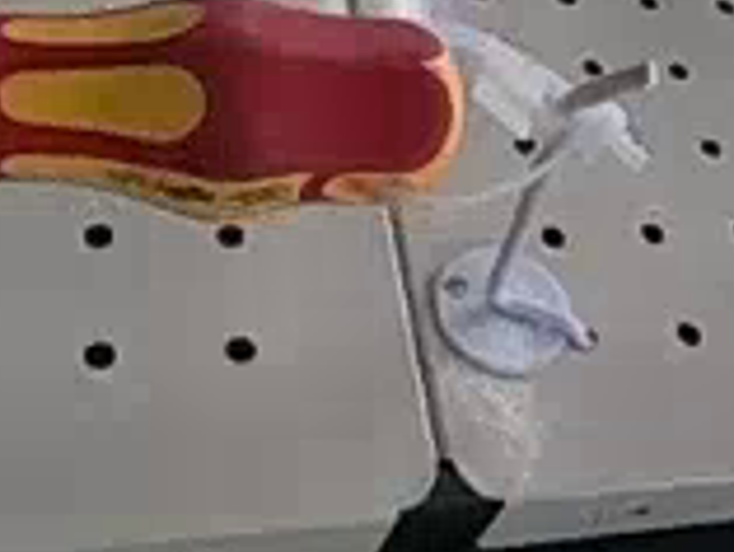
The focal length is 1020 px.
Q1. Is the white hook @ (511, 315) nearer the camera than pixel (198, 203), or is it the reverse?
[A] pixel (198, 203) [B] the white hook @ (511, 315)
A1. A

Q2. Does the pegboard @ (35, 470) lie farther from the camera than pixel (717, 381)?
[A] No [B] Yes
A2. A

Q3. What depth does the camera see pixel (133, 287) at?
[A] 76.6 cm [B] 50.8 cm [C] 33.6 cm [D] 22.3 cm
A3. D

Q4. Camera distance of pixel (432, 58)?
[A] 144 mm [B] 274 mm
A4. A

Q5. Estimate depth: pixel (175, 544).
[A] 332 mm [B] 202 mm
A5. B

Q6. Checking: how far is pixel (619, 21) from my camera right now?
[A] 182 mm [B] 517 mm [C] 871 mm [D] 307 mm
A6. D

